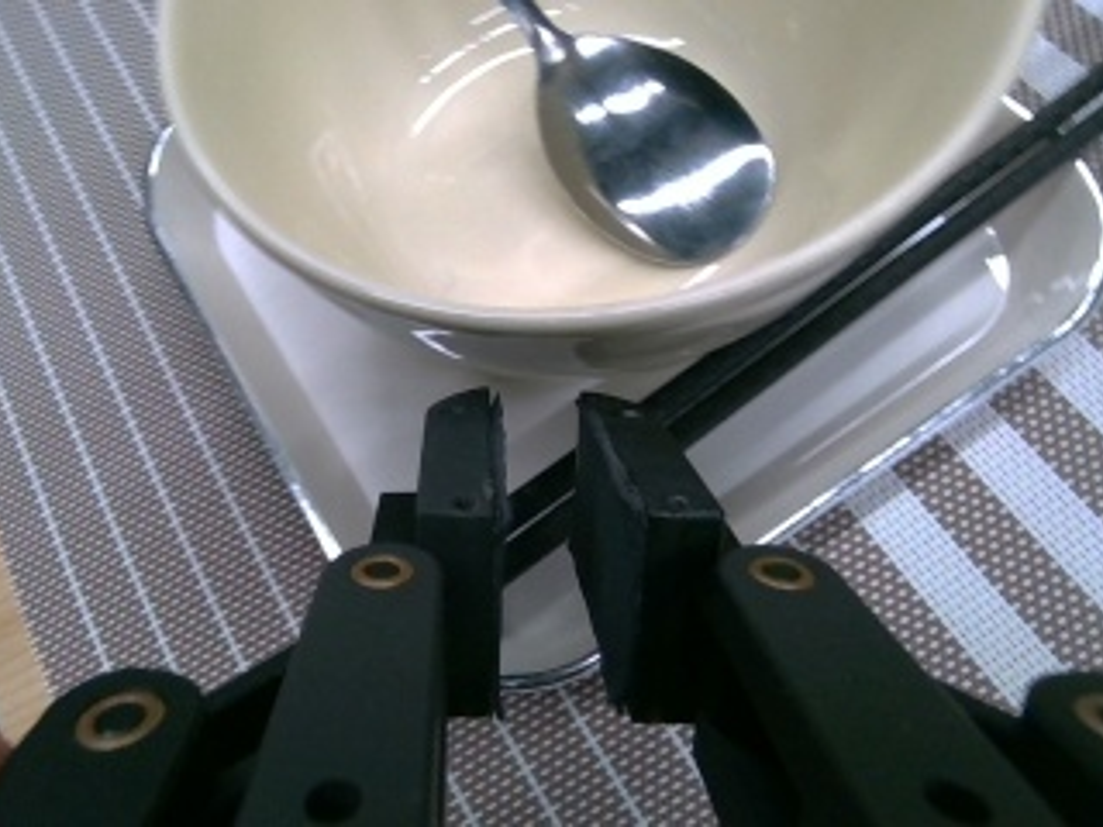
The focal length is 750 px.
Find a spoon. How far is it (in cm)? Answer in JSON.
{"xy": [649, 139], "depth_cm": 13.6}
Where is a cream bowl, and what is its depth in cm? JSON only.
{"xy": [460, 260], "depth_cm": 15.5}
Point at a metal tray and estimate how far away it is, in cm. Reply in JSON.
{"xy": [946, 356], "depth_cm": 14.2}
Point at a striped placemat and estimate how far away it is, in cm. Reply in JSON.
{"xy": [49, 397], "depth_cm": 17.5}
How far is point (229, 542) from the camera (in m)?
0.16
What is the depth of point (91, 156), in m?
0.20
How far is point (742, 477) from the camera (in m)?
0.14
